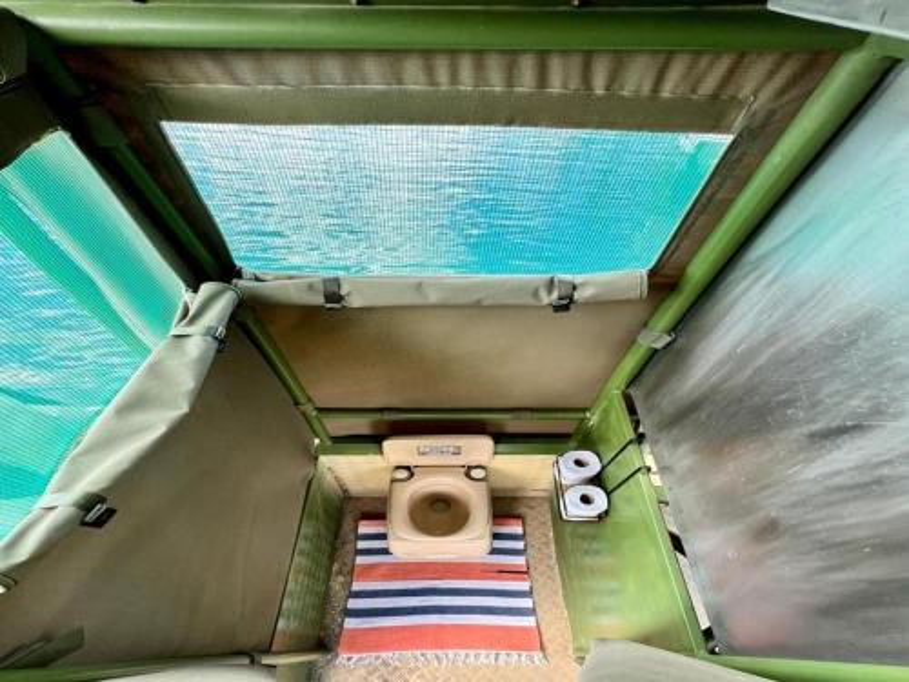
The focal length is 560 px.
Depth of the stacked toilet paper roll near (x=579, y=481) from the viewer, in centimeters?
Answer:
The distance between the lens and the stacked toilet paper roll near (x=579, y=481) is 159.3 centimeters.
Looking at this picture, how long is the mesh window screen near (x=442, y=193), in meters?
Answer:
The overall length of the mesh window screen near (x=442, y=193) works out to 0.958 meters.
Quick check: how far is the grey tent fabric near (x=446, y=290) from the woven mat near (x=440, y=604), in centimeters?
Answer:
The distance separating the grey tent fabric near (x=446, y=290) and the woven mat near (x=440, y=604) is roughly 116.8 centimeters.
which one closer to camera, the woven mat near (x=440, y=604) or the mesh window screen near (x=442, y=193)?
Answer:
Of the woven mat near (x=440, y=604) and the mesh window screen near (x=442, y=193), the one in front from the camera's view is the mesh window screen.
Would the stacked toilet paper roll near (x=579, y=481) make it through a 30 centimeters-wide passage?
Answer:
Yes.
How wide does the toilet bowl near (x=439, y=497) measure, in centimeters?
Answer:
Measured across, the toilet bowl near (x=439, y=497) comes to 34.6 centimeters.
